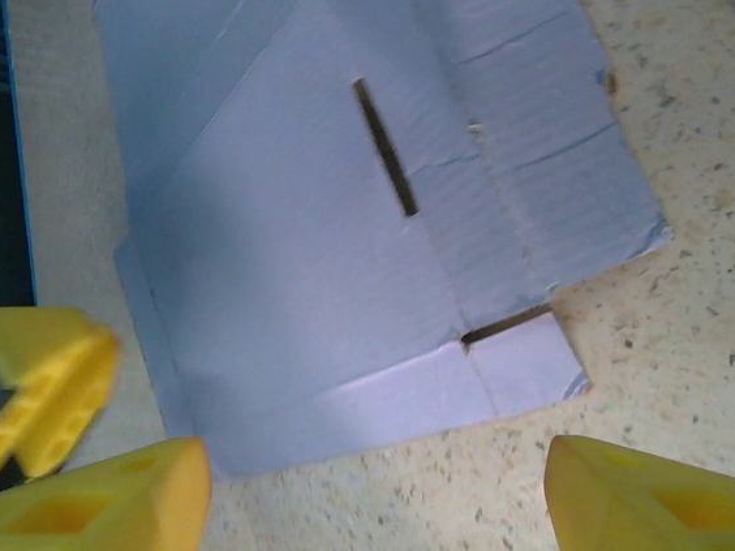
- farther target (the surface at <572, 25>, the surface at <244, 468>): The surface at <244, 468>
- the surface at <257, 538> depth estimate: 26.6 cm
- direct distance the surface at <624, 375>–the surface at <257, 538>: 21.6 cm
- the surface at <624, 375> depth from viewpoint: 13.0 cm
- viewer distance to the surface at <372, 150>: 18.8 cm
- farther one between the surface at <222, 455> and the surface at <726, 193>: The surface at <222, 455>
